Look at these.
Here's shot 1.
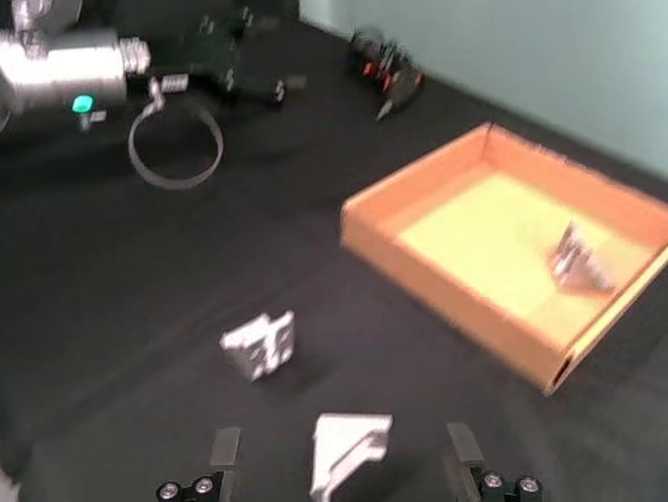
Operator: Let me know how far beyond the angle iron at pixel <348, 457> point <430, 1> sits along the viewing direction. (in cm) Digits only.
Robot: 68.9
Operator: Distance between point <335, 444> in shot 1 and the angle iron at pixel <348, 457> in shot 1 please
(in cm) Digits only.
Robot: 2.7
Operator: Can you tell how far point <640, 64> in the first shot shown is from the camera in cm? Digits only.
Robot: 75.7
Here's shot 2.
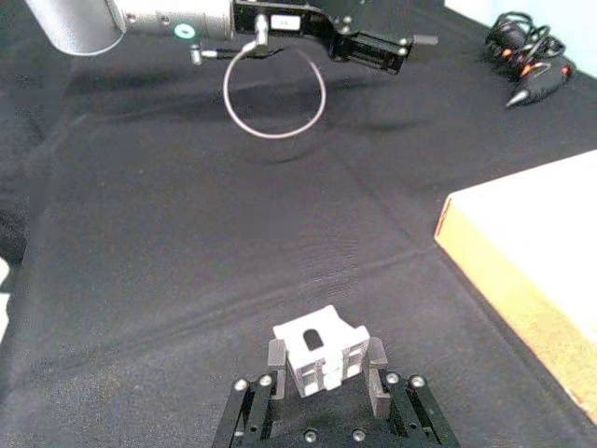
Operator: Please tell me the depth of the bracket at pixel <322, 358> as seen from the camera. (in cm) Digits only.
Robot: 14.7
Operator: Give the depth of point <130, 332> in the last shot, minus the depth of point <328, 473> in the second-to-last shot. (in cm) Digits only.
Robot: -4.4
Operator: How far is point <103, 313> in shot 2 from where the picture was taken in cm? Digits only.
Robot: 22.1
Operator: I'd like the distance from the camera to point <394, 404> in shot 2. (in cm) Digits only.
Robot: 12.7
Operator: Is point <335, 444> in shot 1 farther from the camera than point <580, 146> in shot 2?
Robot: No.
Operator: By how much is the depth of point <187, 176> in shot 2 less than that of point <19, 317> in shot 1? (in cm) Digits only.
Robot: 4.7
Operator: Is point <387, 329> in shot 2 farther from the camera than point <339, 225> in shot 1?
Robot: No.
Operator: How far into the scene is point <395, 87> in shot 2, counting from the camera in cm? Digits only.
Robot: 41.3
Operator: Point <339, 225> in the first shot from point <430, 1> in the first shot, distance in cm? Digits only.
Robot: 71.7
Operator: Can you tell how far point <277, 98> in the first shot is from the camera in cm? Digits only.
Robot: 42.7
